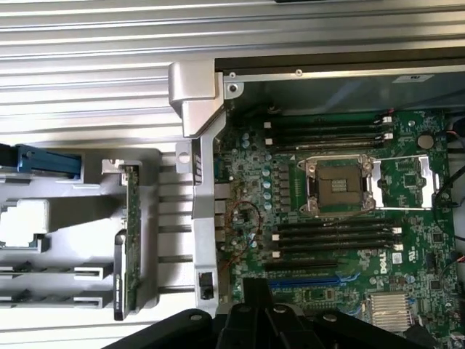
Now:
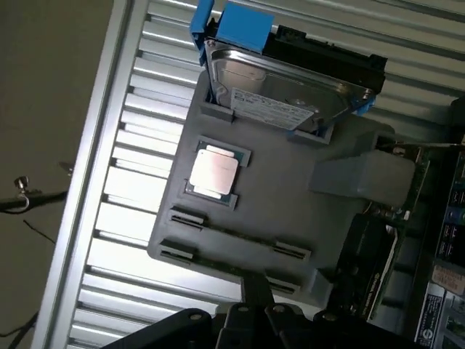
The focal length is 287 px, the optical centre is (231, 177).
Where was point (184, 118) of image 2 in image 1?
out of view
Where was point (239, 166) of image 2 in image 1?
hidden
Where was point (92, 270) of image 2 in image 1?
out of view
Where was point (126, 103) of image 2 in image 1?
out of view
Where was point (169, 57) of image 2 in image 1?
out of view
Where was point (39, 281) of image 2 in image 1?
out of view
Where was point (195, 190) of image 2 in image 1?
[7, 245]
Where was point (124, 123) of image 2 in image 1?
out of view
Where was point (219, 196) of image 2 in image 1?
[26, 244]
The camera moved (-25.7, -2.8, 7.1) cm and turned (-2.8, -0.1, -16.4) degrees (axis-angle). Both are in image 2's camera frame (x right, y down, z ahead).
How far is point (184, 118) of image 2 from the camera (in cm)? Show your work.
In image 1: out of view, so can't triangulate
Depth ~ 30.7 cm
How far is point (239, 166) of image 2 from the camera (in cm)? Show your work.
In image 1: hidden, so can't triangulate
Depth ~ 29.2 cm
